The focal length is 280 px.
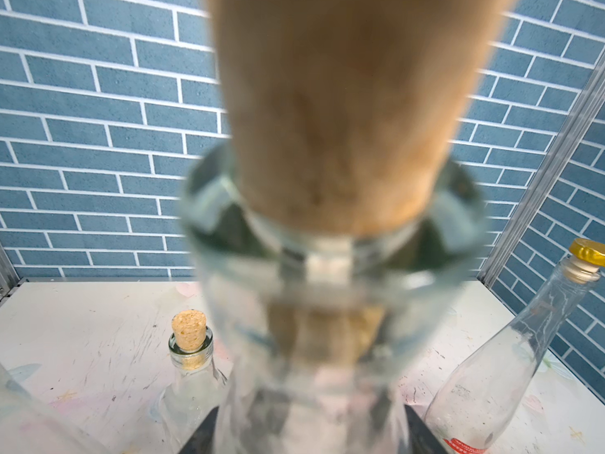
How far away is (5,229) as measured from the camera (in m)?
0.565

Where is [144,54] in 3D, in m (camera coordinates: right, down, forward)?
(-0.247, -0.250, 0.465)

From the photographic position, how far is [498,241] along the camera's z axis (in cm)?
73.5

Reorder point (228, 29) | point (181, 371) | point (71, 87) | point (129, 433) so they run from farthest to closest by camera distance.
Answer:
point (71, 87) > point (129, 433) > point (181, 371) > point (228, 29)

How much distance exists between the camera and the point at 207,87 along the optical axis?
0.499 metres

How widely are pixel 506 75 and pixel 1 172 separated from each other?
94.8cm

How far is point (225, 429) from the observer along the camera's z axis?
74 mm

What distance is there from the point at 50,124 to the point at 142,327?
0.357 m

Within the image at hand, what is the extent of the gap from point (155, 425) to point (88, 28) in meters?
0.543

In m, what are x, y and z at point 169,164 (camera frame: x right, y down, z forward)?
(-0.251, -0.108, 0.543)

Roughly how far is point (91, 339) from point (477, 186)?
846 millimetres

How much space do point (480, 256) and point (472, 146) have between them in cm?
32.7

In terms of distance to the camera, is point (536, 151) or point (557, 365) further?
point (536, 151)

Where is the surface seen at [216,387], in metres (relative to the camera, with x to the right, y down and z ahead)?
(-0.070, 0.123, 0.217)

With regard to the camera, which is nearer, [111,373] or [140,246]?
[111,373]

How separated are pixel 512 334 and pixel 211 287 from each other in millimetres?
308

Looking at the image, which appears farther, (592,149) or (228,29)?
(592,149)

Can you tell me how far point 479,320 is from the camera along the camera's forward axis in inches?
25.34

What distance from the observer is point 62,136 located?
0.503 metres

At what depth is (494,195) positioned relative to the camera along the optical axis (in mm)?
677

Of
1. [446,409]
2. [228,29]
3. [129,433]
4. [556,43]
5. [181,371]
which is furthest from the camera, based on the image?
[556,43]

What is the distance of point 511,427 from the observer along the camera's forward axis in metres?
0.426

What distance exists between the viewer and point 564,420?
0.448 metres
